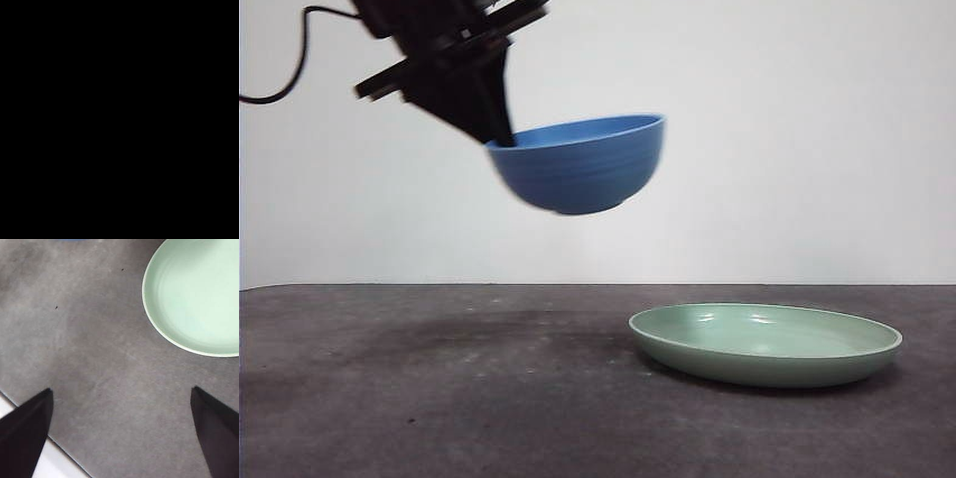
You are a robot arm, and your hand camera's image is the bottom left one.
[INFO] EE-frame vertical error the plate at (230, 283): up by 0.002 m
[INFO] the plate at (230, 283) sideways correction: right by 0.136 m
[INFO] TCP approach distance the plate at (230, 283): 0.241 m
